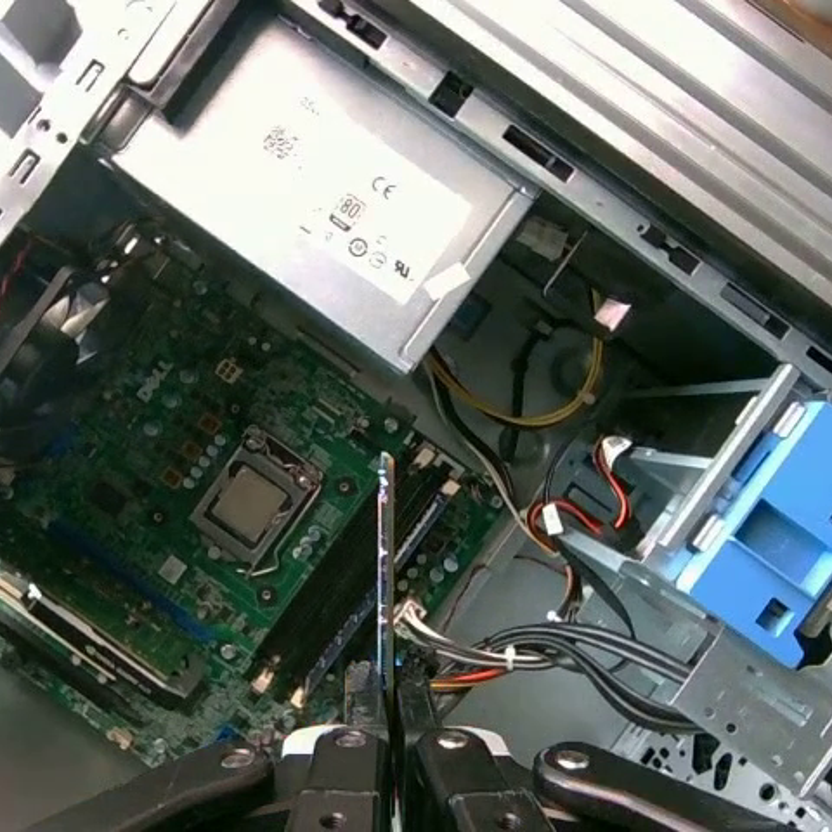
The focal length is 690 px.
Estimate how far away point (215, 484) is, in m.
0.38
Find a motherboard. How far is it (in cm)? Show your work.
Position in the image: (170, 572)
Opposite edges: (52, 695), (342, 371)
Size in the image = sqrt((342 - 52)**2 + (695 - 371)**2) = 435 px
Real size ~ 24.6 cm
Distance from the camera = focal length * real size / size in the image = 690 * 24.6 / 435 = 39.0 cm
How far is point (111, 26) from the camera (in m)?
0.23
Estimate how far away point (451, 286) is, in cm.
24.2
